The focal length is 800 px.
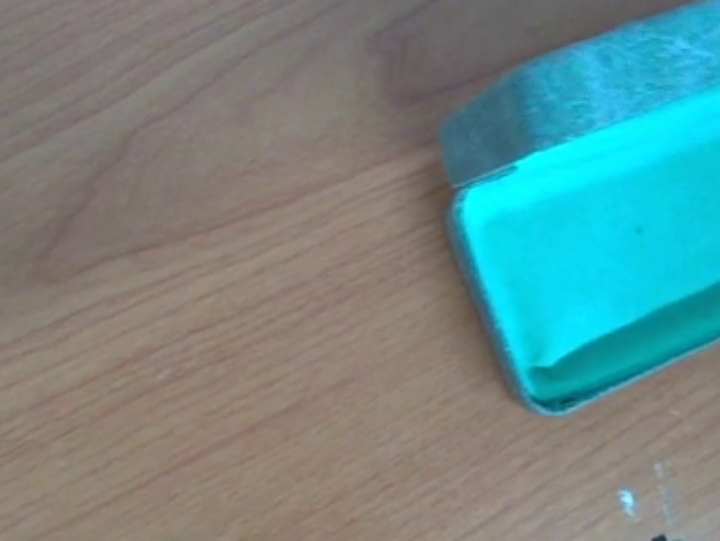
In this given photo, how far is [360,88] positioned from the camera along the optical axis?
0.756 feet

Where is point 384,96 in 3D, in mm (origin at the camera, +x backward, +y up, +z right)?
(-231, 50, 7)

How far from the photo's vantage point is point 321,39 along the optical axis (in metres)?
0.232

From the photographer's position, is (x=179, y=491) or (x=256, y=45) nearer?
(x=179, y=491)

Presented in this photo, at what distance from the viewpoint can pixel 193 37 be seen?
9.00 inches

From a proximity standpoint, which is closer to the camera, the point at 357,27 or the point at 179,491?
the point at 179,491

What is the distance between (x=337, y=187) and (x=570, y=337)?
0.079 m

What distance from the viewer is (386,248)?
223 millimetres

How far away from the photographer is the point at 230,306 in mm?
217

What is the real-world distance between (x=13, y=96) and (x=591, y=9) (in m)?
0.168

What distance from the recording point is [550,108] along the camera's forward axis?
0.482 feet

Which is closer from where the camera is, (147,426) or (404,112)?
(147,426)

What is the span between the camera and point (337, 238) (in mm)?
223

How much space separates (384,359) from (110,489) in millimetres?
78

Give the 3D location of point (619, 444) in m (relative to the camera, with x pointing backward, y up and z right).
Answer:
(-0.220, -0.050, 0.074)

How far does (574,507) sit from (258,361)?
97mm

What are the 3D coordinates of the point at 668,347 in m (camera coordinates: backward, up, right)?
(-0.214, -0.021, 0.086)

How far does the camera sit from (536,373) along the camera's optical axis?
21.8cm

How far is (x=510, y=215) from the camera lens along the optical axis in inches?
8.92

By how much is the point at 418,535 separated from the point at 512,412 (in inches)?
1.67

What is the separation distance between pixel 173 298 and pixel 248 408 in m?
0.035
